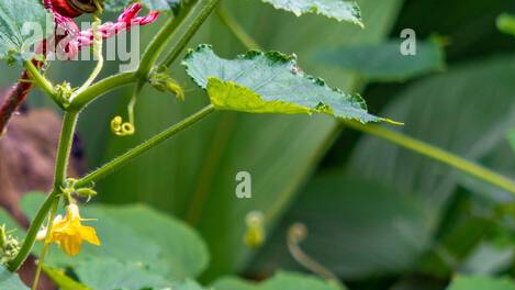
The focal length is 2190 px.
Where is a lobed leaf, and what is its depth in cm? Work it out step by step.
Location: (269, 86)
Edge pixels: (183, 64), (379, 118)
Size in the image = √((379 − 183)² + (118 − 64)²) = 203 px
Real size ≈ 7.5 cm
Distance = focal length × real size ÷ size in the image = 2190 × 7.5 ÷ 203 = 80.9 cm
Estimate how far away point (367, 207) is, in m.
1.541
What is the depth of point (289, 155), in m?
1.475
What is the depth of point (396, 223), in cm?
151.6
